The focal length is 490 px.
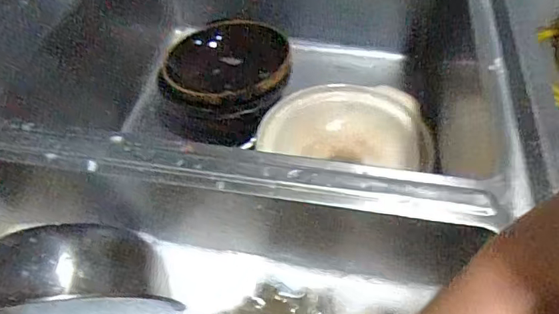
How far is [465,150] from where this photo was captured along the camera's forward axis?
0.767 metres

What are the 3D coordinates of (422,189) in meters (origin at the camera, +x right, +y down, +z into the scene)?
(0.127, 0.029, 0.436)

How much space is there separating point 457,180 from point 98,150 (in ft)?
1.087

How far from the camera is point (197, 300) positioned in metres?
0.514

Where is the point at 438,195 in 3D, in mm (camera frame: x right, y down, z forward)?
(140, 34, 431)

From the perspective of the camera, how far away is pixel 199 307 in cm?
50.9

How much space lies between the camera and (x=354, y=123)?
790 millimetres

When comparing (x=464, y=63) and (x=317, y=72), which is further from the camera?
(x=317, y=72)

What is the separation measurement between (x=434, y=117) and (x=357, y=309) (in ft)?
1.258

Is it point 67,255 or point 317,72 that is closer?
point 67,255

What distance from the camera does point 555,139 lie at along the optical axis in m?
0.471

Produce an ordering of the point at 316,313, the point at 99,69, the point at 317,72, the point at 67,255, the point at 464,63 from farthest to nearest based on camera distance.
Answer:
the point at 317,72
the point at 464,63
the point at 99,69
the point at 316,313
the point at 67,255

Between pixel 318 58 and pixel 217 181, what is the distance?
570mm

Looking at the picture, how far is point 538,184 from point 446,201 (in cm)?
9.4

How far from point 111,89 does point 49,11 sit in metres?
0.145

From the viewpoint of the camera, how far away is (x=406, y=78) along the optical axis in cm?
95.0

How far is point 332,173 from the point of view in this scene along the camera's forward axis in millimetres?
445

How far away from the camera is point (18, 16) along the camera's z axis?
0.684m

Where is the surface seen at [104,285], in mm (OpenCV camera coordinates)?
(-153, 112, 428)

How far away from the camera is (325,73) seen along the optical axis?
0.967 meters

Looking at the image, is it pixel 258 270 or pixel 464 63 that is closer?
pixel 258 270

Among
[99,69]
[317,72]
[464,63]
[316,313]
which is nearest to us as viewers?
[316,313]

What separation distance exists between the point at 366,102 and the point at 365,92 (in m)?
0.019
